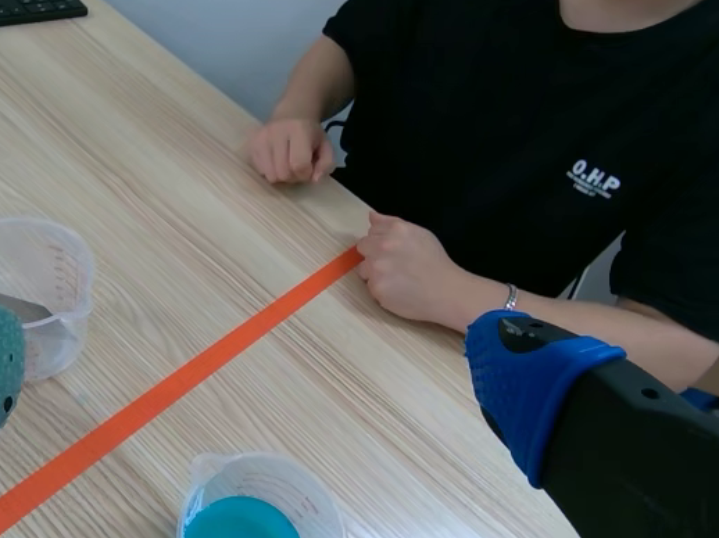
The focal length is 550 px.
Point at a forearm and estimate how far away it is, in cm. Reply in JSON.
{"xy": [319, 89], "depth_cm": 61.6}
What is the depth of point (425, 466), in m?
0.442
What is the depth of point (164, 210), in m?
0.533
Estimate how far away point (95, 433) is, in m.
0.381
